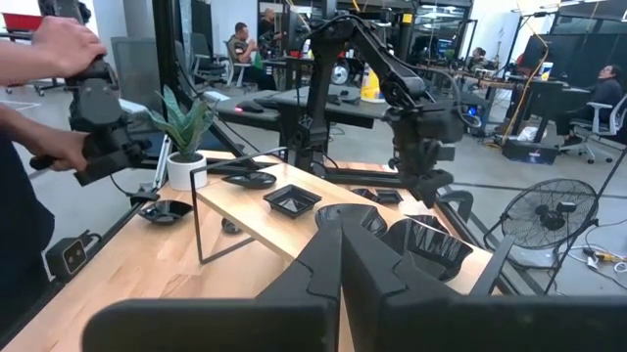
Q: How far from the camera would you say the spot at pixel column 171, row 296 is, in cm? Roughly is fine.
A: It's about 48 cm away.
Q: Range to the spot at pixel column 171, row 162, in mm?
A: 773 mm, roughly.
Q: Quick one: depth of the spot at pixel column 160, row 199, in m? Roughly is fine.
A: About 0.74 m.
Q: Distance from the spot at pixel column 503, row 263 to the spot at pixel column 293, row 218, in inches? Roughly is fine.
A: Around 10 in, point to point.
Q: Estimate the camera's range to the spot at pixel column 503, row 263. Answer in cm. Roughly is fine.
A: The spot at pixel column 503, row 263 sits about 34 cm away.
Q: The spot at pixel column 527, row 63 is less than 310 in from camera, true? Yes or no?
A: yes
